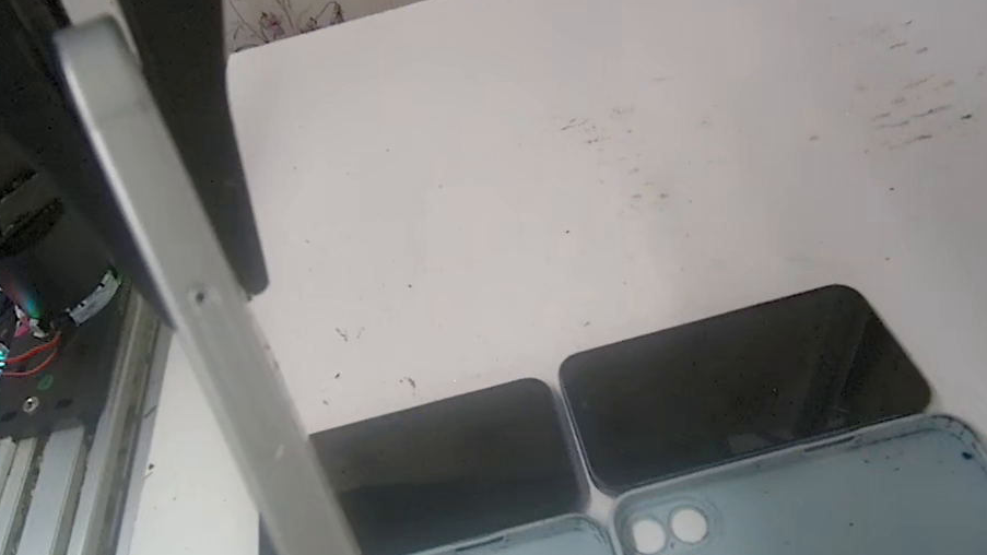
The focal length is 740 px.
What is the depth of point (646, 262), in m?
0.40
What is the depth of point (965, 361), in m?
0.32
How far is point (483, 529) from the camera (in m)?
0.32
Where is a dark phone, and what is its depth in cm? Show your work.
Pixel: (773, 375)
Endpoints: (577, 428), (896, 342)
Span in the image = √((896 - 577)² + (428 - 342)²) = 330 px
Real span ≈ 14.5 cm
Depth = focal length · real span / span in the image = 740 · 14.5 / 330 = 32.5 cm
